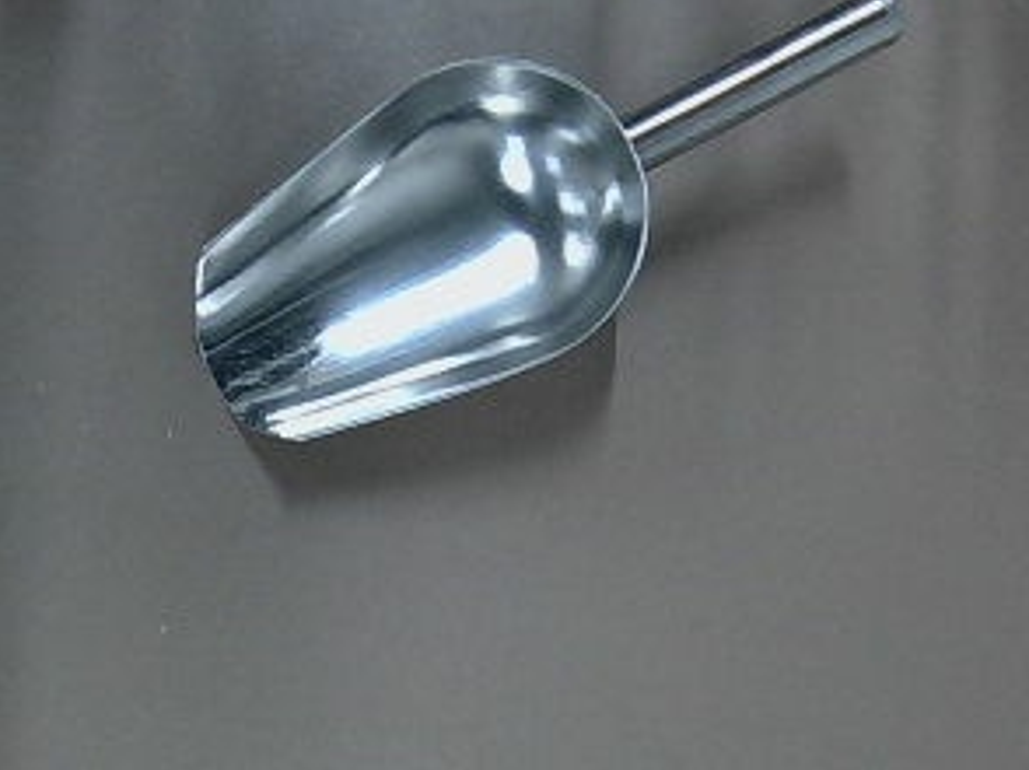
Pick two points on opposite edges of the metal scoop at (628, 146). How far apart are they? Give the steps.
Physical span ≈ 23.8 cm
Edges: (204, 358), (893, 14)
Apparent span = √((893 - 204)² + (358 - 14)²) = 770 px
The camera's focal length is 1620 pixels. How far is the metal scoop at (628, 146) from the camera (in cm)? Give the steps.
Distance = focal length × physical span / apparent span = 1620 × 23.8 / 770 = 50.1 cm
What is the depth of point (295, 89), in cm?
53.9
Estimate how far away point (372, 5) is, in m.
0.545
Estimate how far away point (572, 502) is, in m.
0.531
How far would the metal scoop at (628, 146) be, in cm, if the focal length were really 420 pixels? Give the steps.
Distance = focal length × physical span / apparent span = 420 × 23.8 / 770 = 13.0 cm
